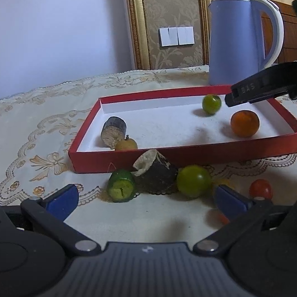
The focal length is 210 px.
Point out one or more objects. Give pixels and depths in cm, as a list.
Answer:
- red tomato (260, 189): 17.4 cm
- blue kettle (244, 42): 39.1 cm
- green fruit (211, 104): 33.9 cm
- red tray (209, 155): 23.9 cm
- small yellow fruit (126, 144): 26.1 cm

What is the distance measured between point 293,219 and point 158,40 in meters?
0.969

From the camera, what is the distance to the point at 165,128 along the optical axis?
0.334 meters

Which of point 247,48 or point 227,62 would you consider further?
point 227,62

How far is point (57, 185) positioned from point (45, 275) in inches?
8.49

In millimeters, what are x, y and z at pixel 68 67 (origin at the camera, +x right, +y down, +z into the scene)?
(-394, -392, 912)

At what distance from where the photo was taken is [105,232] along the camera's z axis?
18.4 cm

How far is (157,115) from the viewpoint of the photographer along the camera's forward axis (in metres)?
0.372

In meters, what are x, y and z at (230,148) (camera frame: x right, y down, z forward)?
(0.096, 0.001, 0.231)

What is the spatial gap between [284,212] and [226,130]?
24.6 cm

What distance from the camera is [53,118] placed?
42.6 cm

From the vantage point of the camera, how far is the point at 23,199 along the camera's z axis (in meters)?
0.220

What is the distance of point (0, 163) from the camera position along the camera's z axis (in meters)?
0.297

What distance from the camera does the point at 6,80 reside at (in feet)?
2.749

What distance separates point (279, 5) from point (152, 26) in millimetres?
896

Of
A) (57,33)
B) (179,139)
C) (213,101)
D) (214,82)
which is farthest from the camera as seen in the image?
(57,33)

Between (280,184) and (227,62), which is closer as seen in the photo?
(280,184)

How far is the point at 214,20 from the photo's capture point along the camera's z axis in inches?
16.20
